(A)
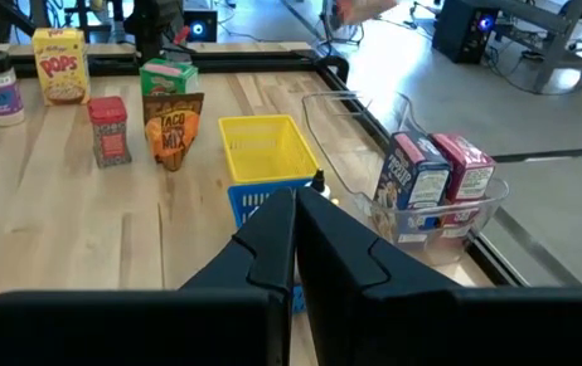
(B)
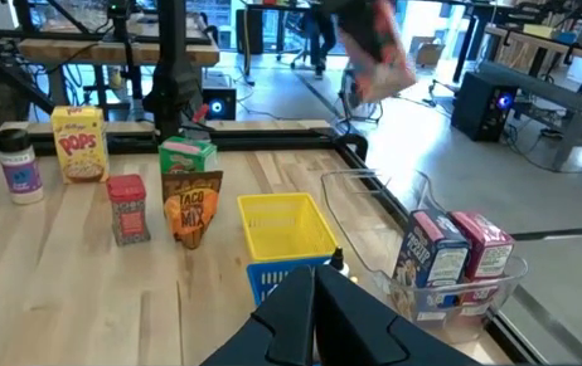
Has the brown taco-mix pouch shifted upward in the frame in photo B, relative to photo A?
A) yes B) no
B)
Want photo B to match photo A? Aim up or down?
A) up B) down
B)
